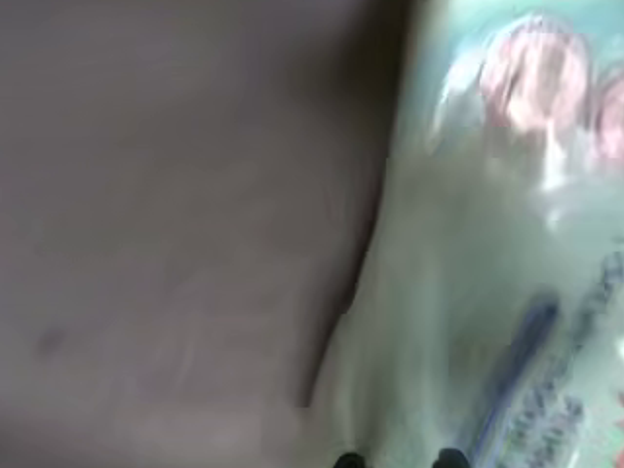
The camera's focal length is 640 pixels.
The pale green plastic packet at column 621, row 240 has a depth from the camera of 137mm.
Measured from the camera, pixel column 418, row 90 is 132mm away.
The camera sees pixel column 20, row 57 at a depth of 138mm.
